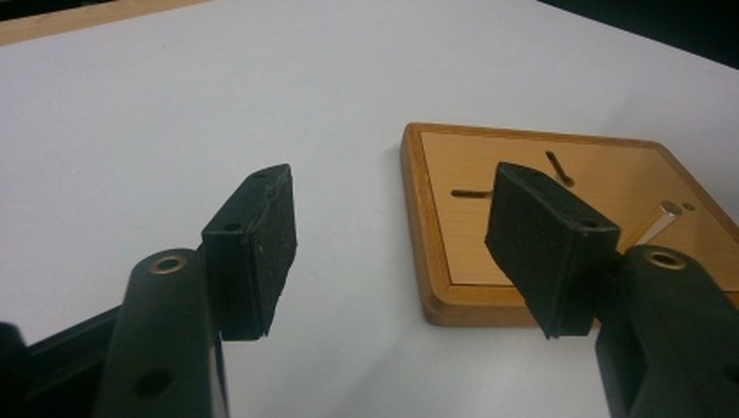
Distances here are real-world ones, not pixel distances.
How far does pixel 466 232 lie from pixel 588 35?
0.383 meters

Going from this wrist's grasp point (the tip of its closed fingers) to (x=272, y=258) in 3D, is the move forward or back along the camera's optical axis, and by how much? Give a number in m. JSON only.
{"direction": "back", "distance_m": 0.020}

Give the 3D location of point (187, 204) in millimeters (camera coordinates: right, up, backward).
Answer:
(-93, 2, -193)

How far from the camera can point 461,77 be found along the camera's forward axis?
0.319 m

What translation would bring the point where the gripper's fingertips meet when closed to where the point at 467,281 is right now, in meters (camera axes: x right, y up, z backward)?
(0.036, -0.035, -0.050)

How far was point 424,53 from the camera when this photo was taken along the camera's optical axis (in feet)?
1.126

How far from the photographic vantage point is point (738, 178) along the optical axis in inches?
10.50

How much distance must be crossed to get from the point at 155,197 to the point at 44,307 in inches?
2.60

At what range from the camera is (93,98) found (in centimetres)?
24.4

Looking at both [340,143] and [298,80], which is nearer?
[340,143]

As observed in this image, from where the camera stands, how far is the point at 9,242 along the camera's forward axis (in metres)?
0.167

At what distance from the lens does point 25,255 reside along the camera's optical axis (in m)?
0.164

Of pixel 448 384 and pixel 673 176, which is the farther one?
pixel 673 176

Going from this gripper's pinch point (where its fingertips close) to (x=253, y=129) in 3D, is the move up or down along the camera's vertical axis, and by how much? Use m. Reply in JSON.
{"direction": "up", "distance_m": 0.046}

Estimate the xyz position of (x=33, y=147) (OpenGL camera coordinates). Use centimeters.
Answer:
(-18.7, 3.5, -20.9)

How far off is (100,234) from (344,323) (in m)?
0.121

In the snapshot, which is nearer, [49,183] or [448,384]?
[448,384]

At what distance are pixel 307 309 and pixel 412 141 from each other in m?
0.110

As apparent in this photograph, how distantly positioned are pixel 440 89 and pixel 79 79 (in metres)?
0.259

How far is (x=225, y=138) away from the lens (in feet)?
0.760

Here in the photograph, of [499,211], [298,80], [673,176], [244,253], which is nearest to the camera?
[244,253]

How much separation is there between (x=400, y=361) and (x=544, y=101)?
0.254m

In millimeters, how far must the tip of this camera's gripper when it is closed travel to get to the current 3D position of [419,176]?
93

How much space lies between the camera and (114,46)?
0.291 m

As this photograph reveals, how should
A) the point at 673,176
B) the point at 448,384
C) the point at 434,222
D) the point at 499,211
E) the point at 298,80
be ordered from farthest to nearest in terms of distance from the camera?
1. the point at 298,80
2. the point at 673,176
3. the point at 434,222
4. the point at 448,384
5. the point at 499,211

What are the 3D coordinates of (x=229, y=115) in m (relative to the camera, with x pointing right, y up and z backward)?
(-0.092, 0.061, -0.247)

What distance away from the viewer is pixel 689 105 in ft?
1.102
